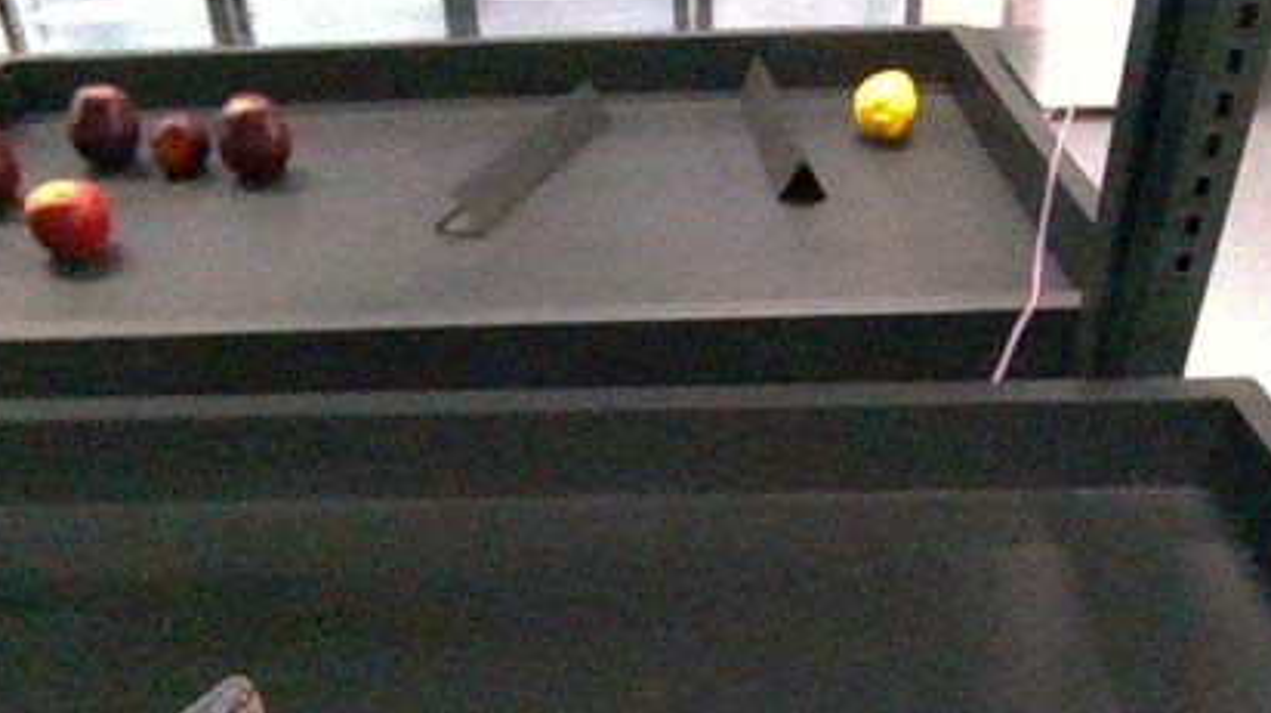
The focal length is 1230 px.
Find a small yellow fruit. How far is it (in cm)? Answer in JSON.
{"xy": [890, 103], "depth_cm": 132.1}
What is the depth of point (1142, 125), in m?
0.75
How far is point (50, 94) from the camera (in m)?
1.50
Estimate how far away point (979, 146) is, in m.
1.36
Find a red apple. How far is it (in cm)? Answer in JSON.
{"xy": [66, 211], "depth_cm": 113.6}
